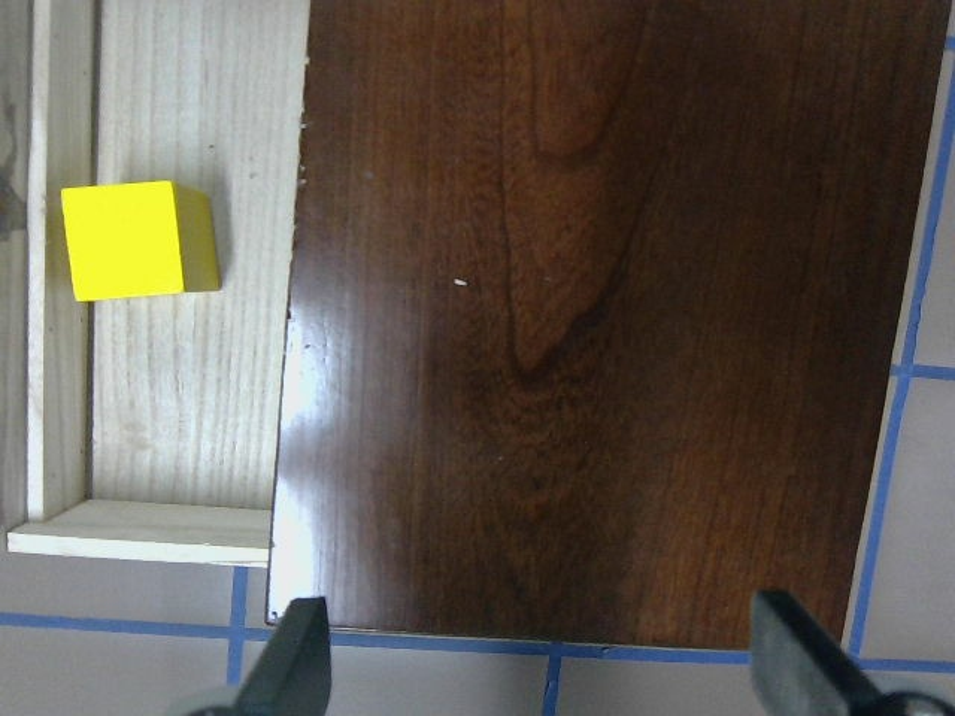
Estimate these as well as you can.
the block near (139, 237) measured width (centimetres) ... 6.5
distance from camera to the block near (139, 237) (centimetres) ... 30.2
